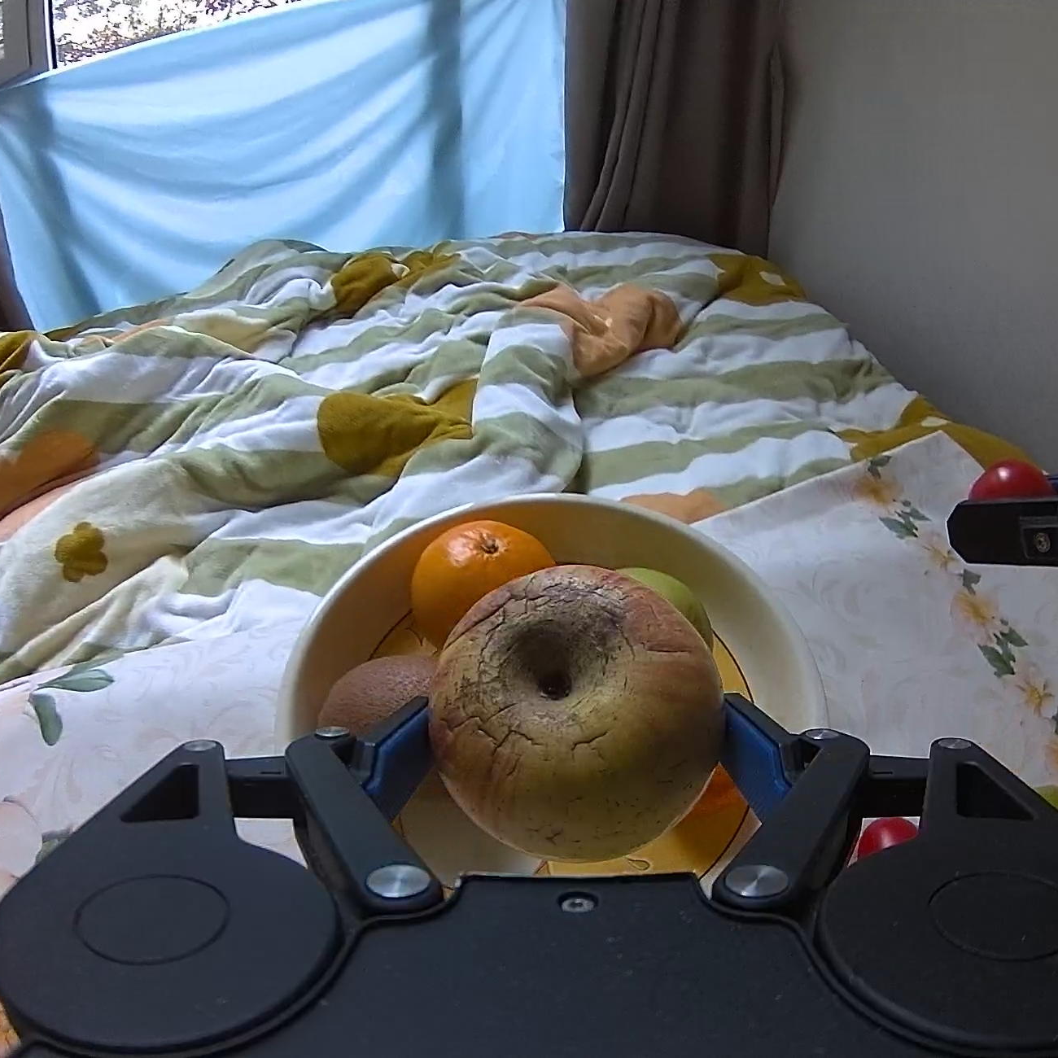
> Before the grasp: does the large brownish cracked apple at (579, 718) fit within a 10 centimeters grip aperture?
Yes.
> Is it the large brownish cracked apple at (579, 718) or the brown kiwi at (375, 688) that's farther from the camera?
The brown kiwi.
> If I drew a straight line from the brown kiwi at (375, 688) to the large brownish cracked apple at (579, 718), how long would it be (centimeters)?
About 10.2 centimeters.
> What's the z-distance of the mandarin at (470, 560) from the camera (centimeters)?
About 21.9 centimeters.
